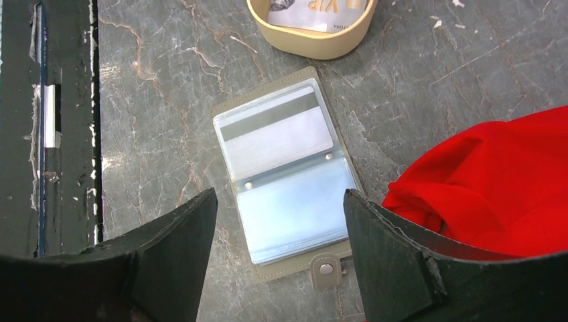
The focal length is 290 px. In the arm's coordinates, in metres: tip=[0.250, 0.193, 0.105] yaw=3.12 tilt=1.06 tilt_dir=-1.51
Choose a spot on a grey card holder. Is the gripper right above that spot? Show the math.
Grey card holder: pixel (285, 168)
Where the gripper would land: (295, 200)
Gap right in the picture ≈ -0.009 m
Gap up in the picture ≈ 0.027 m
Picture right, in the arm's axes = (cos(yaw), sin(yaw)) = (cos(3.12), sin(3.12)) = (-1.000, 0.022)
Picture up, in the arm's axes = (-sin(yaw), cos(yaw)) = (-0.022, -1.000)
Move = gap right × picture right + gap up × picture up = -0.009 × (-1.000, 0.022) + 0.027 × (-0.022, -1.000) = (0.008, -0.027) m
Target = tip + move = (0.250, 0.193) + (0.008, -0.027) = (0.258, 0.166) m
Distance to move = √(0.008² + (-0.027)²) = 0.028 m
Lined up (within 0.02 m)? 0.028 ≥ 0.02, so no
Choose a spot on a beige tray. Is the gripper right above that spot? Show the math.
Beige tray: pixel (315, 43)
Where the gripper would land: (295, 200)
Gap right in the picture ≈ 0.018 m
Gap up in the picture ≈ 0.119 m
Picture right, in the arm's axes = (cos(yaw), sin(yaw)) = (cos(3.12), sin(3.12)) = (-1.000, 0.022)
Picture up, in the arm's axes = (-sin(yaw), cos(yaw)) = (-0.022, -1.000)
Move = gap right × picture right + gap up × picture up = 0.018 × (-1.000, 0.022) + 0.119 × (-0.022, -1.000) = (-0.021, -0.119) m
Target = tip + move = (0.250, 0.193) + (-0.021, -0.119) = (0.229, 0.074) m
Distance to move = √((-0.021)² + (-0.119)²) = 0.121 m
Lined up (within 0.02 m)? 0.121 ≥ 0.02, so no
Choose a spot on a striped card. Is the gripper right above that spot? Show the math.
Striped card: pixel (274, 131)
Where the gripper would land: (295, 200)
Gap right in the picture ≈ -0.016 m
Gap up in the picture ≈ 0.057 m
Picture right, in the arm's axes = (cos(yaw), sin(yaw)) = (cos(3.12), sin(3.12)) = (-1.000, 0.022)
Picture up, in the arm's axes = (-sin(yaw), cos(yaw)) = (-0.022, -1.000)
Move = gap right × picture right + gap up × picture up = -0.016 × (-1.000, 0.022) + 0.057 × (-0.022, -1.000) = (0.015, -0.057) m
Target = tip + move = (0.250, 0.193) + (0.015, -0.057) = (0.265, 0.136) m
Distance to move = √(0.015² + (-0.057)²) = 0.059 m
Lined up (within 0.02 m)? 0.059 ≥ 0.02, so no
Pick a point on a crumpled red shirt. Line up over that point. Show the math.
Crumpled red shirt: pixel (495, 181)
Where the gripper would land: (295, 200)
Gap right in the picture ≈ 0.127 m
Gap up in the picture ≈ 0.010 m
Picture right, in the arm's axes = (cos(yaw), sin(yaw)) = (cos(3.12), sin(3.12)) = (-1.000, 0.022)
Picture up, in the arm's axes = (-sin(yaw), cos(yaw)) = (-0.022, -1.000)
Move = gap right × picture right + gap up × picture up = 0.127 × (-1.000, 0.022) + 0.010 × (-0.022, -1.000) = (-0.127, -0.007) m
Target = tip + move = (0.250, 0.193) + (-0.127, -0.007) = (0.123, 0.186) m
Distance to move = √((-0.127)² + (-0.007)²) = 0.127 m
Lined up to begin with (within 0.02 m)? 0.127 ≥ 0.02, so no
